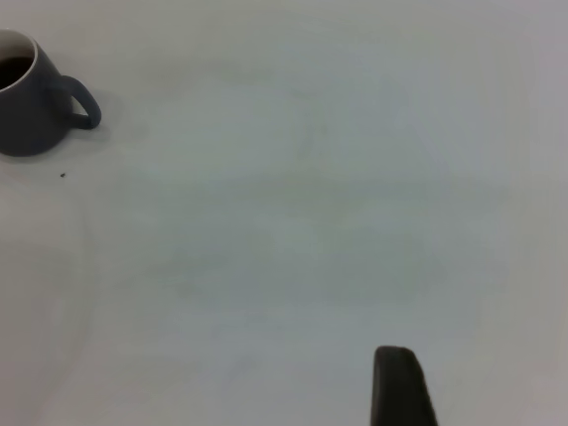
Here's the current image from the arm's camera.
(1) Find out if the spot at (54, 354) is farther than 40 inches from the camera
(yes/no)
Solution: no
(2) Checking: how far is the spot at (431, 153) from my camera right now?
Solution: 21.8 inches.
(3) Tell me the distance from the viewpoint to the cup near (13, 98).
Solution: 19.3 inches from the camera.
(4) The spot at (139, 363) — depth?
Solution: 18.1 inches from the camera.
(5) Depth estimate for the spot at (76, 53), please.
Solution: About 24.0 inches.
(6) How much is the distance from the spot at (139, 363) to the spot at (435, 356)?
Solution: The distance is about 8.9 inches.
(7) Depth reading at the spot at (435, 356)?
Solution: About 18.3 inches from the camera.
(8) Measure how far the spot at (469, 344) and the cup near (13, 98) are from each other.
Solution: approx 16.1 inches
